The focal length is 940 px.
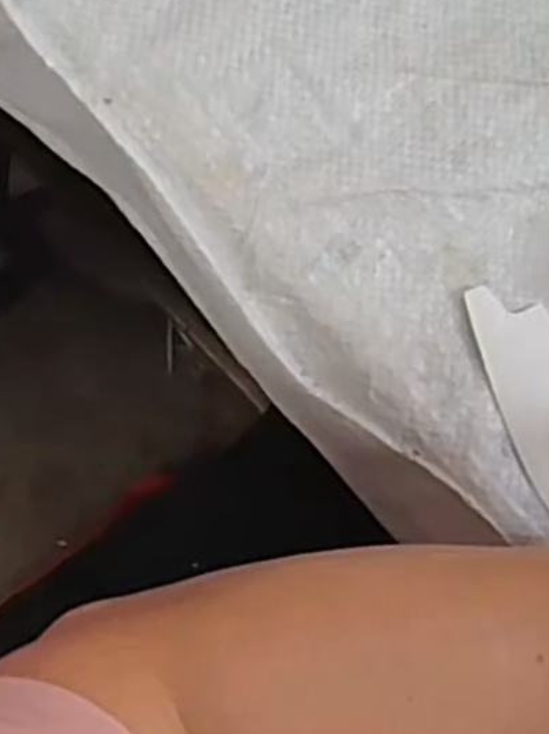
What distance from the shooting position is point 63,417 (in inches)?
38.77

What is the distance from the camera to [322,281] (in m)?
0.313

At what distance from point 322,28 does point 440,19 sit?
4.4cm

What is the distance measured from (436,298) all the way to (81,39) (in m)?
0.147

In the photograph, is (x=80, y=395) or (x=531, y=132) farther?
(x=80, y=395)

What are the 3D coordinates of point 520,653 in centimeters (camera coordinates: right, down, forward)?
(6.1, 7.1, 23.6)

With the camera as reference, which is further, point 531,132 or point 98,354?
point 98,354

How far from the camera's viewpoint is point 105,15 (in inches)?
12.27

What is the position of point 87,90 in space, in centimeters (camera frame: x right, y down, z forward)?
(-6.2, -9.2, 31.1)

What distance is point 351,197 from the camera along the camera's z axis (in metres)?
0.314

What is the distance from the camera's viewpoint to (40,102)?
0.355 metres

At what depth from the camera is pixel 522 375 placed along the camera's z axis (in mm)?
315

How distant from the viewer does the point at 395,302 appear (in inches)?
12.40

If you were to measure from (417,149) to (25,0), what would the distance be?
139mm

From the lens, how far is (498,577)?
243mm

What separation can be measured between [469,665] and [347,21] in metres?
0.213

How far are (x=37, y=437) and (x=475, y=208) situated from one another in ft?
2.449

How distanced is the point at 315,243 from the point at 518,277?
0.234 feet

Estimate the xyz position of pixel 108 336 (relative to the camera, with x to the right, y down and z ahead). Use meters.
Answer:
(-0.171, -0.032, 0.978)

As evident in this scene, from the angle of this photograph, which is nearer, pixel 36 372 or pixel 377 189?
pixel 377 189

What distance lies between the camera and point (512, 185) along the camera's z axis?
1.045 feet
